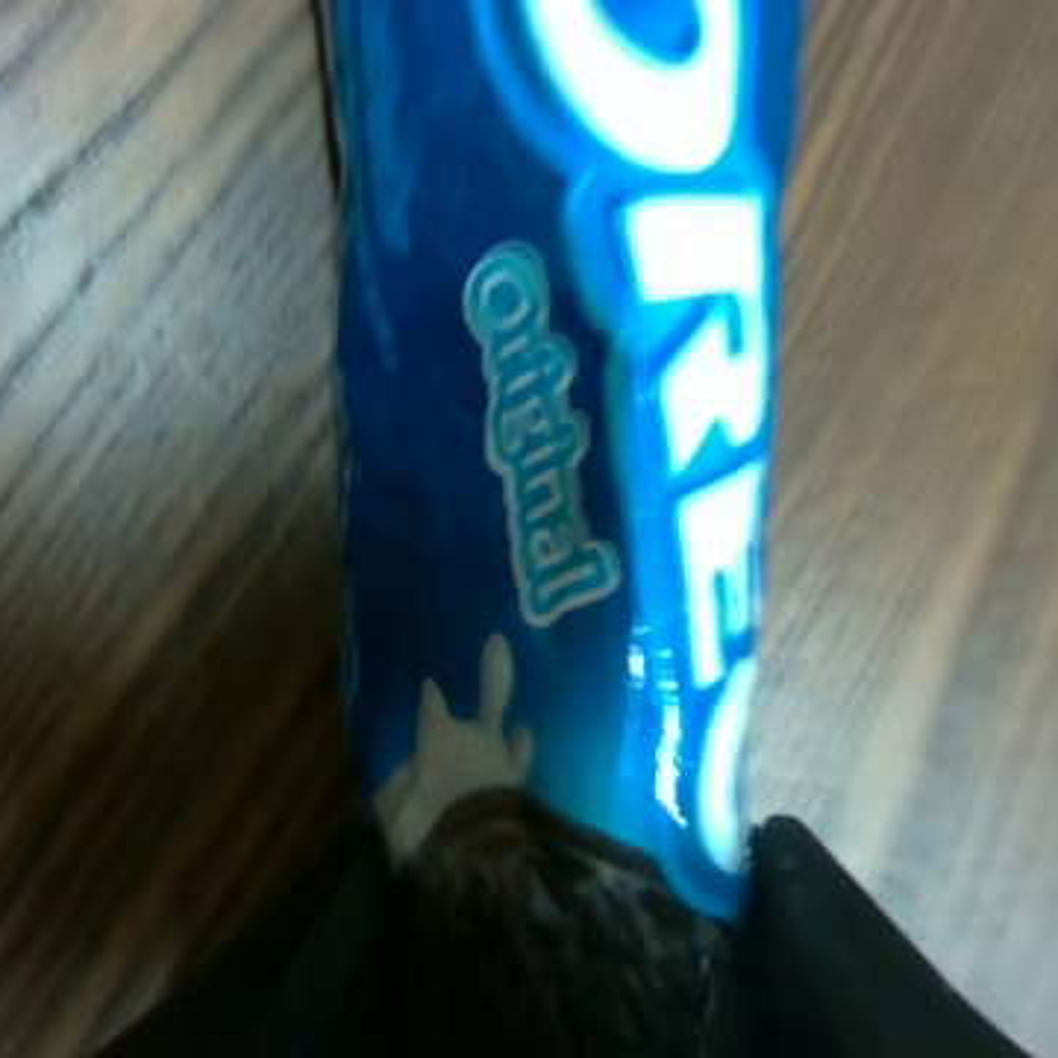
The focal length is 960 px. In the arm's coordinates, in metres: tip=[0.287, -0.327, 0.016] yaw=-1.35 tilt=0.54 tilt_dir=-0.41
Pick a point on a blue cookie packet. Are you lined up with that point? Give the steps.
Blue cookie packet: at (565, 127)
Where the gripper would land: (476, 796)
Offset right in the image ≈ -0.005 m, after correcting for the viewing angle (in raw pixels, the point is right of the landing spot)
Offset up in the image ≈ 0.067 m
Image right, in the arm's axes = (cos(yaw), sin(yaw)) = (cos(-1.35), sin(-1.35)) = (0.219, -0.976)
Image up, in the arm's axes = (-sin(yaw), cos(yaw)) = (0.976, 0.219)
Move = offset right * image right + offset up * image up = -0.005 * (0.219, -0.976) + 0.067 * (0.976, 0.219) = (0.064, 0.020) m
Target = tip + move = (0.287, -0.327) + (0.064, 0.020) = (0.351, -0.307) m
Distance to move = sqrt(0.064^2 + 0.020^2) = 0.067 m
Lined up (within 0.02 m)? 0.067 >= 0.02, so no
